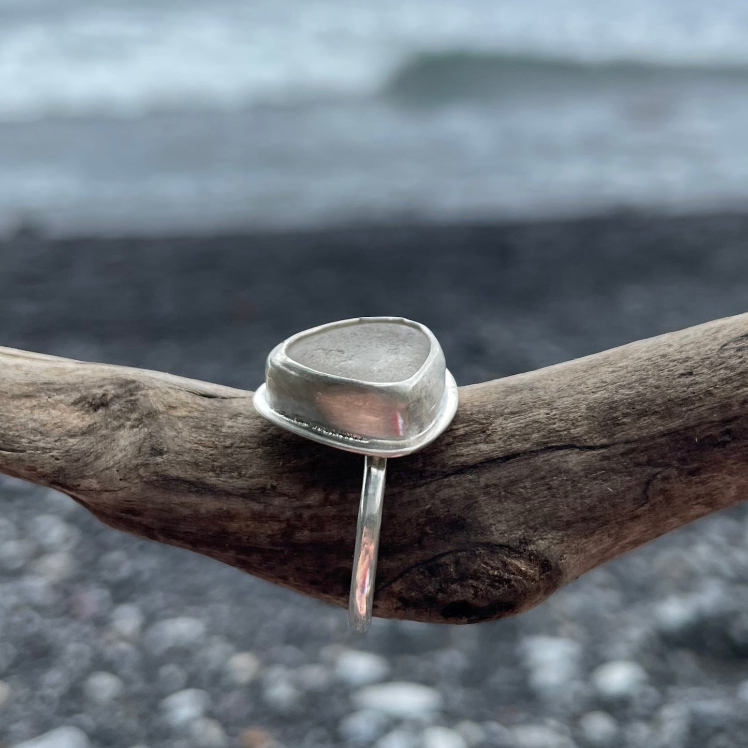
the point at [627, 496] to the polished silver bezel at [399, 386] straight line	3 cm
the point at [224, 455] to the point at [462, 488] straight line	2 cm
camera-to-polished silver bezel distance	11 cm
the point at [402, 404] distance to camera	11 cm
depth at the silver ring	11 cm
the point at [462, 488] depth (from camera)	12 cm
